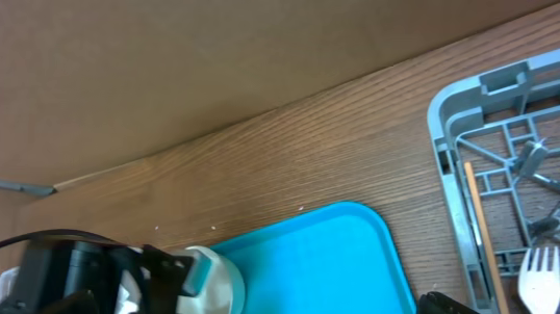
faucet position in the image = Faucet not found.
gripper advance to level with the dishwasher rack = 9 in.
